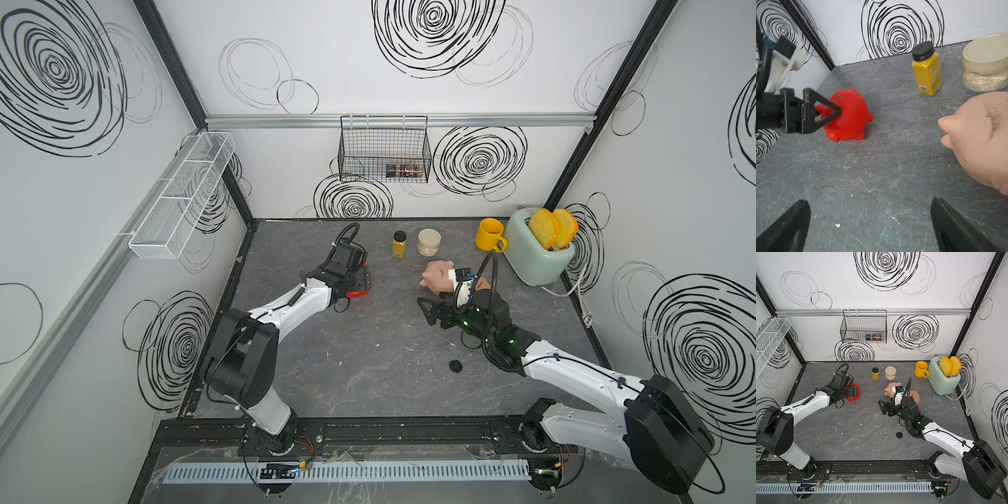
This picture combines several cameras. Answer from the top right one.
In the wrist camera, up or down from the end effector centerline, how far is the pink pig near column 1003, row 140? Nudge it 1.2 centimeters up.
Along the line the hand is pointing, how far ahead of the fingertips does the pink pig near column 1003, row 140 lie? Roughly 5.9 centimeters ahead of the tips.
Is the pink pig near column 1003, row 140 leftwards compared to the claw? Answer yes or no. no
